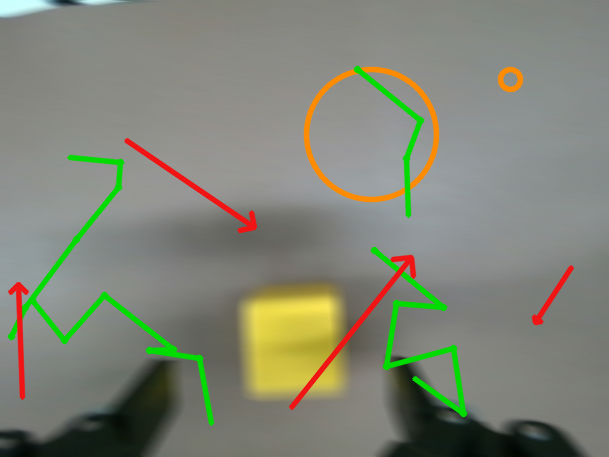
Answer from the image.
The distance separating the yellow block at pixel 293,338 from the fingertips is 1.2 inches.
